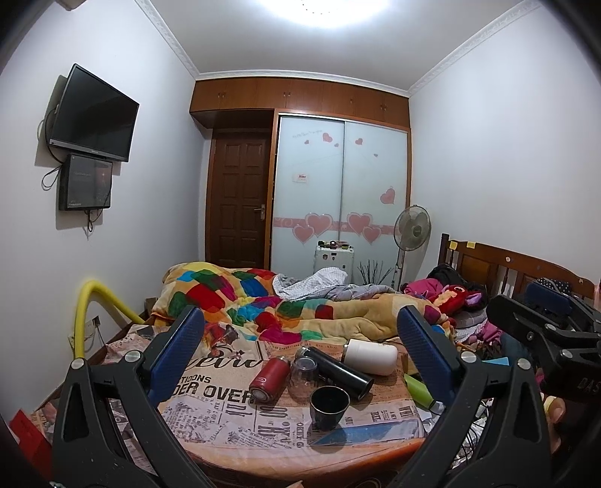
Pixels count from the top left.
Input: Let me know the depth of pixel (424,213).
(1) 0.9 meters
(2) 1.9 meters
(3) 4.0 meters
Output: (2)
Input: Let me know the depth of pixel (136,113).
(1) 1.1 meters
(2) 1.7 meters
(3) 2.6 meters
Output: (1)
Input: Let me know the depth of pixel (143,286).
(1) 1.6 meters
(2) 0.8 meters
Output: (1)
Input: Let me know the depth of pixel (121,263).
(1) 0.6 meters
(2) 1.3 meters
(3) 0.9 meters
Output: (2)
Input: Let me know the depth of pixel (302,205).
(1) 1.1 meters
(2) 2.4 meters
(3) 5.2 meters
(4) 11.4 meters
Output: (2)
Input: Let me know the depth of pixel (354,99).
(1) 3.3 meters
(2) 1.5 meters
(3) 2.2 meters
Output: (3)
